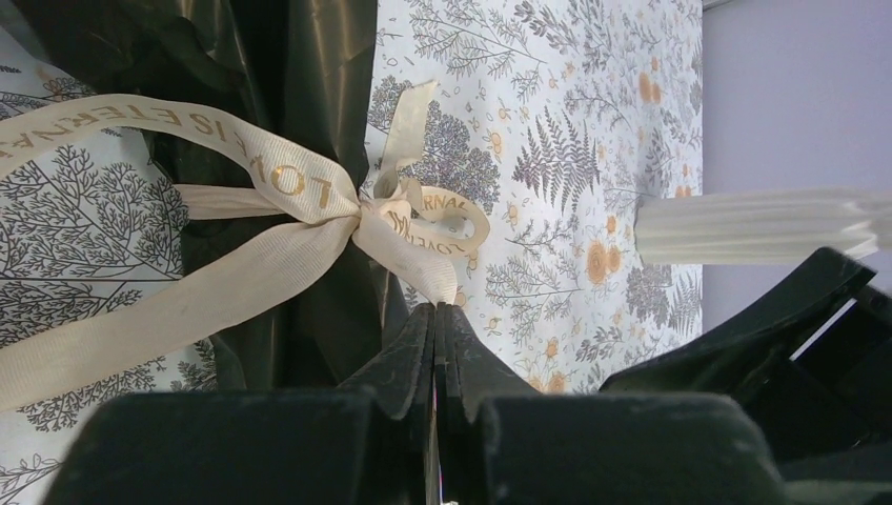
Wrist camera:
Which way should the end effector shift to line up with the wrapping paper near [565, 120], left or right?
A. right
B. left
A
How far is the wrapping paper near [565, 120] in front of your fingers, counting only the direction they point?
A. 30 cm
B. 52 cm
A
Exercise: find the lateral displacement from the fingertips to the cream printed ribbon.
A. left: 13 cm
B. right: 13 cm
A
